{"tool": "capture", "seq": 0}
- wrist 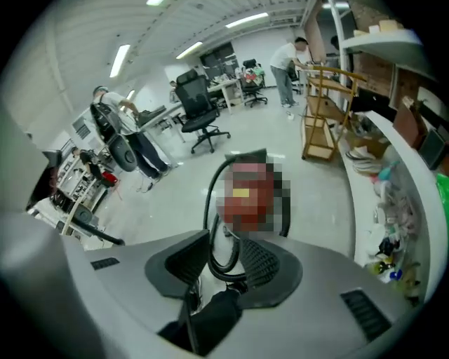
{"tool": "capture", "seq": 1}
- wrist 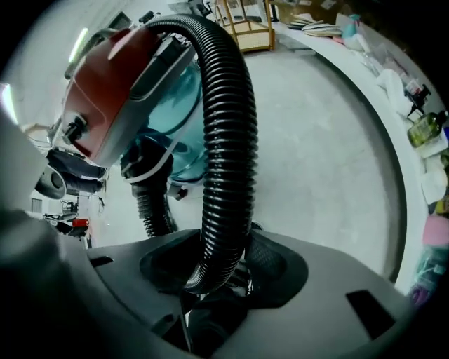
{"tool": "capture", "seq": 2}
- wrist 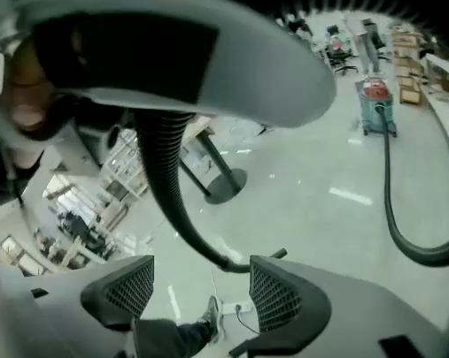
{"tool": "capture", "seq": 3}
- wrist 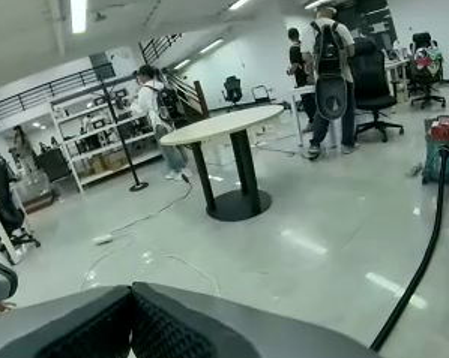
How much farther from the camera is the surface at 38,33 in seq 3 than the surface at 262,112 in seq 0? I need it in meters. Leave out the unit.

0.4

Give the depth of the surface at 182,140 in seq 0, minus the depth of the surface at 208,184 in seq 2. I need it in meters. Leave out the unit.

0.3

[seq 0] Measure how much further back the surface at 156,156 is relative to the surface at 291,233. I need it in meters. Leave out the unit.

0.8

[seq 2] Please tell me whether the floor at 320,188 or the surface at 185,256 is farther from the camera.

surface at 185,256

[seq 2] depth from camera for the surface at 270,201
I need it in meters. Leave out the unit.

1.1

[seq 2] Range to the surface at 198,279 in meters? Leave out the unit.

0.8

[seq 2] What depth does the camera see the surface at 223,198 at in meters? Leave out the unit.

1.5

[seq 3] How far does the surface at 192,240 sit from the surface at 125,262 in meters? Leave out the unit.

0.5

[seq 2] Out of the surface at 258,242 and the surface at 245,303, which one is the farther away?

surface at 258,242

